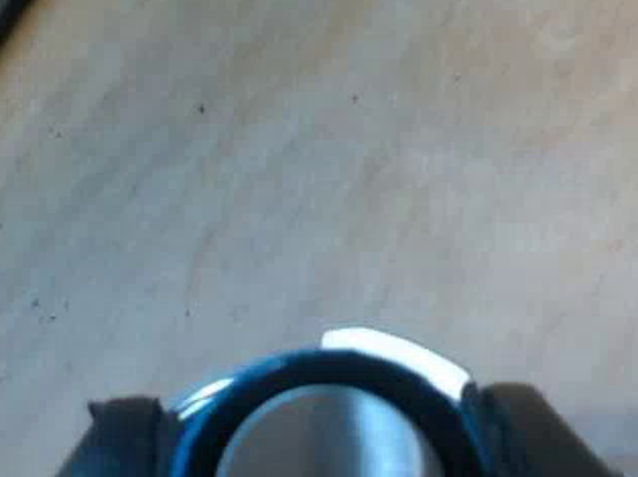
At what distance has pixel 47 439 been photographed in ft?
0.69

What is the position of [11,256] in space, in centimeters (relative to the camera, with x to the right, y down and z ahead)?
(-5.6, 0.3, 22.1)

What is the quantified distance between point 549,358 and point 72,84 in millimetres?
101

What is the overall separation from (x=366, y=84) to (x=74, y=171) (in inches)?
2.23

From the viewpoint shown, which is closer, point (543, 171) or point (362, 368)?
point (362, 368)

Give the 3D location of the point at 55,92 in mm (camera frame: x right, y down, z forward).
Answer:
(-50, -28, 231)

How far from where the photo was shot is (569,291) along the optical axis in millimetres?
216

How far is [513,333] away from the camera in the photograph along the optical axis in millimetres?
214

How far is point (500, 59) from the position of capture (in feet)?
0.75

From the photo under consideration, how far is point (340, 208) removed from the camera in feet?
0.73

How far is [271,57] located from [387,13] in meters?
0.02

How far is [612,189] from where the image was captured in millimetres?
221

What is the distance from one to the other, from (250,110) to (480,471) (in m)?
0.14

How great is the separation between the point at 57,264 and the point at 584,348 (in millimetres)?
94

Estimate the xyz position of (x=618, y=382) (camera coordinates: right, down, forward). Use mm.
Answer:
(51, 24, 211)

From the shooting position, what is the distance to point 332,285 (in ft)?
0.71

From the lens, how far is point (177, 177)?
0.23 meters

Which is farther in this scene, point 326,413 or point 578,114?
point 578,114

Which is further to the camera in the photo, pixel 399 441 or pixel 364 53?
pixel 364 53

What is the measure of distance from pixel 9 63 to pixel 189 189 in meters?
0.04

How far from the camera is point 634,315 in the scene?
0.21m
